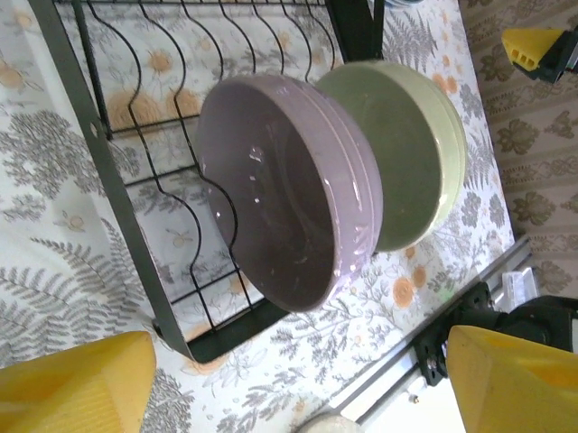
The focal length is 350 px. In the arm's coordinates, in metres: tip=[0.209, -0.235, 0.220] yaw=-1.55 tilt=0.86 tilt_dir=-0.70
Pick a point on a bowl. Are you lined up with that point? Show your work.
Bowl: at (293, 164)
Going straight down, the gripper lands at: (126, 301)
Gap right in the image ≈ 0.090 m
Gap up in the image ≈ 0.096 m
Image right, in the arm's axes = (cos(yaw), sin(yaw)) = (cos(-1.55), sin(-1.55)) = (0.021, -1.000)
Image up, in the arm's axes = (-sin(yaw), cos(yaw)) = (1.000, 0.021)
Move = gap right * image right + gap up * image up = 0.090 * (0.021, -1.000) + 0.096 * (1.000, 0.021) = (0.098, -0.088) m
Target = tip + move = (0.209, -0.235) + (0.098, -0.088) = (0.307, -0.323) m
Distance to move = sqrt(0.098^2 + (-0.088)^2) = 0.132 m
Lined up (within 0.02 m)? 0.132 >= 0.02, so no
